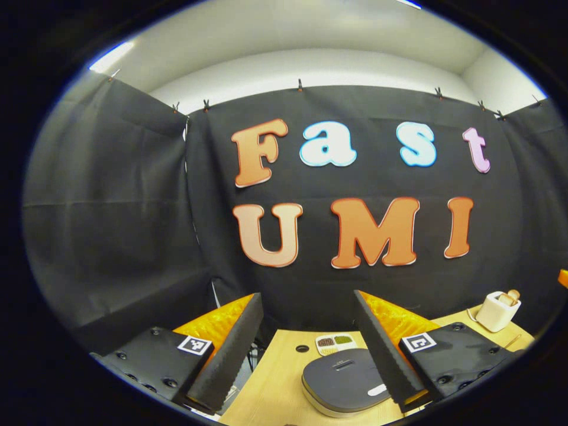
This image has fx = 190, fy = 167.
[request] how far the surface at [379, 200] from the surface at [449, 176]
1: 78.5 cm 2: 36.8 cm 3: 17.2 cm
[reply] 2
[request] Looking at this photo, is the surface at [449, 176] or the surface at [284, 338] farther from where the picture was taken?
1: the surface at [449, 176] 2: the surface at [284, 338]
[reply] 2
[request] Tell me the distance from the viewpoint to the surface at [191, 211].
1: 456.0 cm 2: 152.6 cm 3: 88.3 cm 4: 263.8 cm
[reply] 3
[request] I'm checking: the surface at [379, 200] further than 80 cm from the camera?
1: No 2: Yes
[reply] 1
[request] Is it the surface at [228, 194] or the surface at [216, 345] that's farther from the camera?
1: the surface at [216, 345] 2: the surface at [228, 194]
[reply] 2
